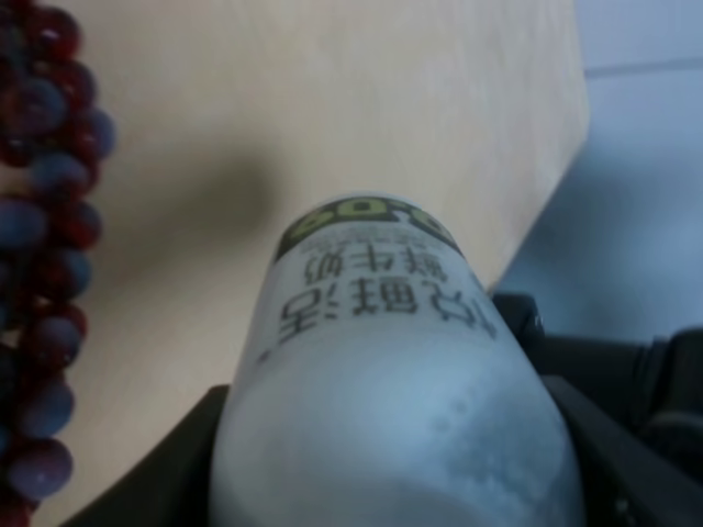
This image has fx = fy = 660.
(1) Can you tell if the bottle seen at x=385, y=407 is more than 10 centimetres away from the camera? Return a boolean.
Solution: false
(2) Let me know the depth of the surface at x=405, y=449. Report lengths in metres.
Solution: 0.078 metres
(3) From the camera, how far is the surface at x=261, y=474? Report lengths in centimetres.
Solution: 8.1 centimetres
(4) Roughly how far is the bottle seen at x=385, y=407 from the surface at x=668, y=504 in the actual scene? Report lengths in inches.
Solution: 1.4 inches
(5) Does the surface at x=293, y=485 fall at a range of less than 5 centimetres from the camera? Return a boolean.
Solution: false
